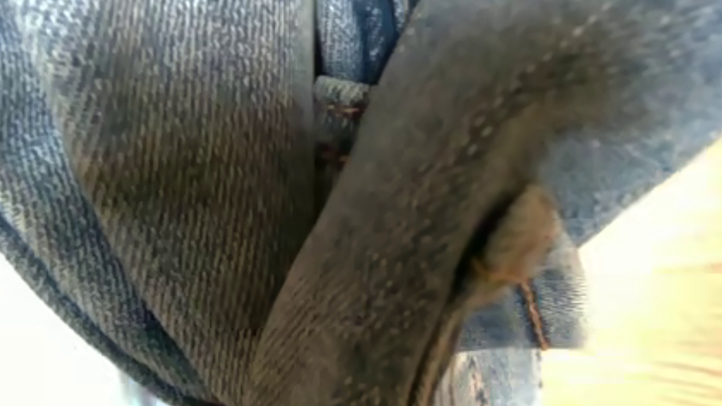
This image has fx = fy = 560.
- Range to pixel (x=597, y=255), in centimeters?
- Its depth is about 37.3cm.
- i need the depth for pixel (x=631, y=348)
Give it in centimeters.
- About 36.7cm.
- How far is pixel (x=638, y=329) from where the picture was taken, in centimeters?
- About 36.6cm.
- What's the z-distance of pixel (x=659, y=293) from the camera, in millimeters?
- Pixel (x=659, y=293) sits about 365mm away.
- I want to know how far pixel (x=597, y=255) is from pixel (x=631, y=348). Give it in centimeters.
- They're about 6.2cm apart.
